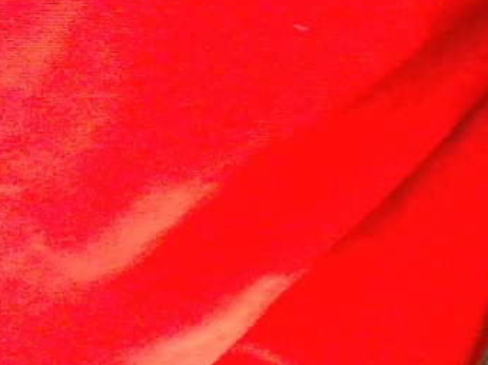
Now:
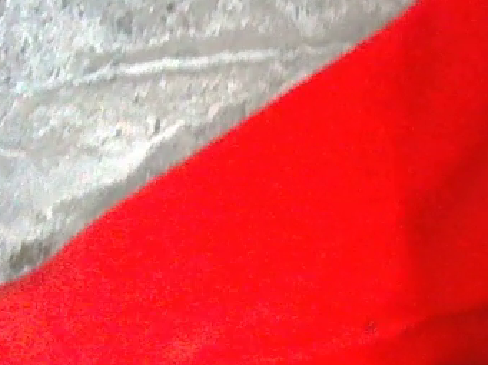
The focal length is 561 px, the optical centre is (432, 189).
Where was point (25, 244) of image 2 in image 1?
out of view
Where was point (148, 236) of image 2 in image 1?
out of view
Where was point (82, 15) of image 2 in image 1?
out of view
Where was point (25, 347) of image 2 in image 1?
out of view
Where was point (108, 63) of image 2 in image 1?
out of view
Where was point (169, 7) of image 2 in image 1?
out of view
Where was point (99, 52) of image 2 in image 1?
out of view
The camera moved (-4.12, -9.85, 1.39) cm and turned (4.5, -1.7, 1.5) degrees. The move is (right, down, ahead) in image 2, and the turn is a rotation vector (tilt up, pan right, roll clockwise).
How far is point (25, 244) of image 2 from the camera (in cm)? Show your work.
Same point in image 1: out of view, so can't triangulate
Depth by eye: about 15.1 cm
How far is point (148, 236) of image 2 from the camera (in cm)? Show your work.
Same point in image 1: out of view, so can't triangulate
Depth by eye: about 12.3 cm
